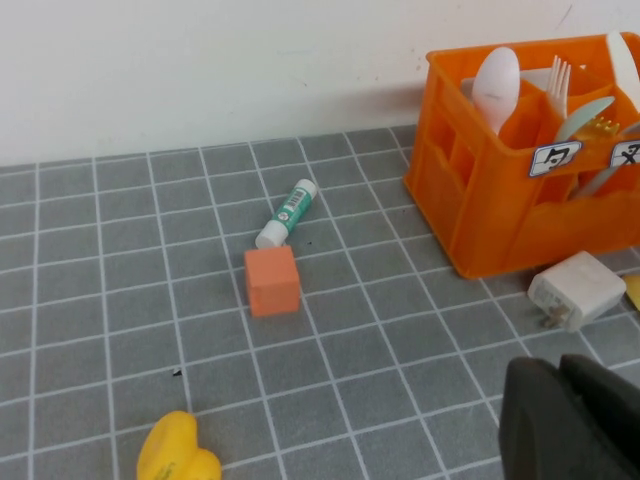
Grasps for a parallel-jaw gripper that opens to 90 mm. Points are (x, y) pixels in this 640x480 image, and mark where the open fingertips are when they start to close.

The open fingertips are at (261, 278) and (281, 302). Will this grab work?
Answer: No

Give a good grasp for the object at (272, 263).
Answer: [[232, 295], [308, 285]]

